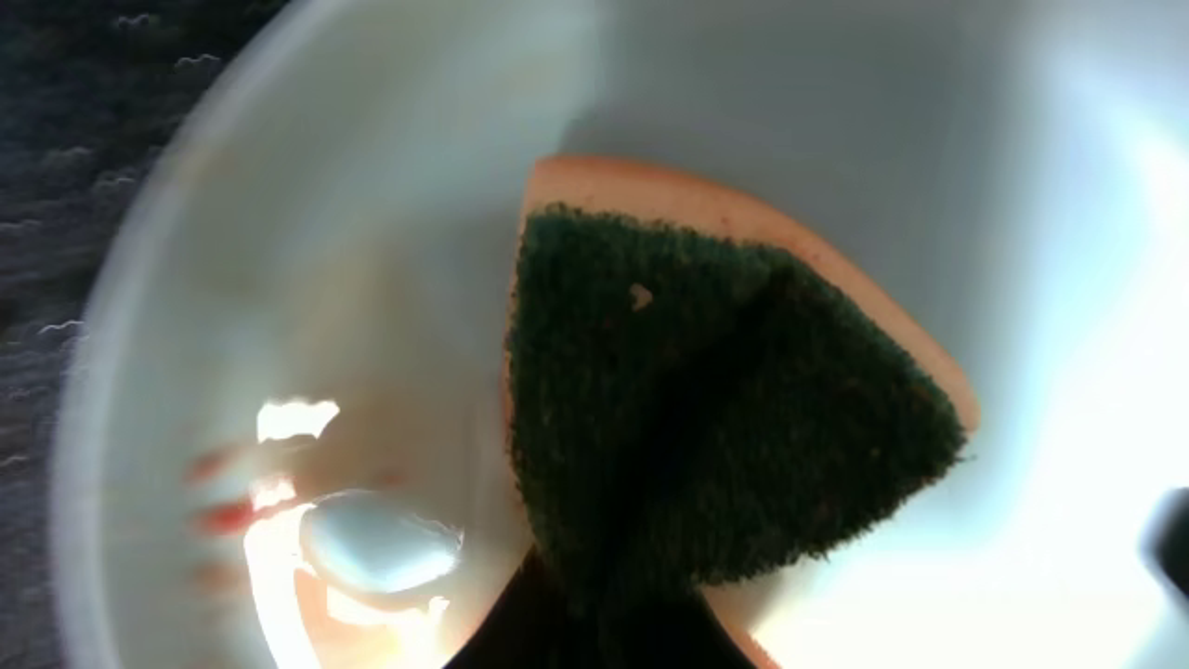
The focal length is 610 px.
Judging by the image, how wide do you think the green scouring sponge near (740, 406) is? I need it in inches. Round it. 3
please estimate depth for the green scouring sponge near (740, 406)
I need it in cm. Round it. 10
